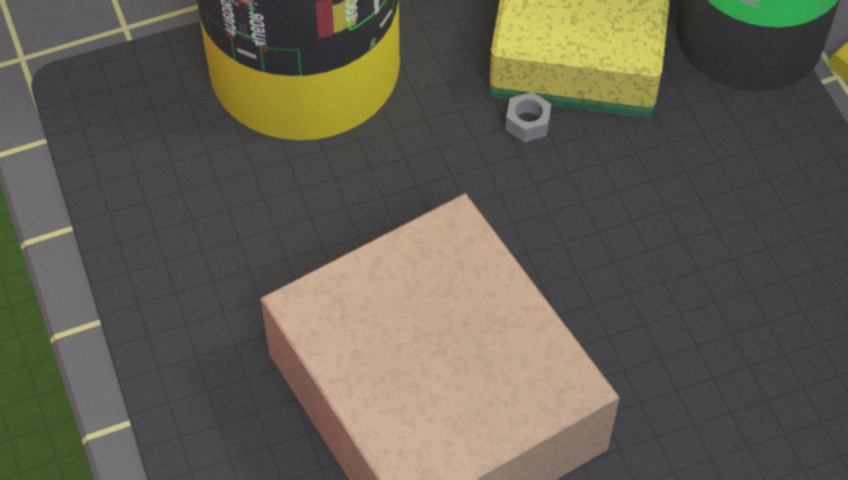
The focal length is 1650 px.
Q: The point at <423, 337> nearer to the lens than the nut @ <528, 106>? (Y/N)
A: Y
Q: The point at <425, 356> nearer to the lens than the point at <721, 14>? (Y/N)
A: Y
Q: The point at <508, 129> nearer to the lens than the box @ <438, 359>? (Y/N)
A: N
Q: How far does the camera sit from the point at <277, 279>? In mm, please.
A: 606 millimetres
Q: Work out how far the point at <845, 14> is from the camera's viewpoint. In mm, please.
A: 675 millimetres
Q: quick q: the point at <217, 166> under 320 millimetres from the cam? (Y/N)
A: N
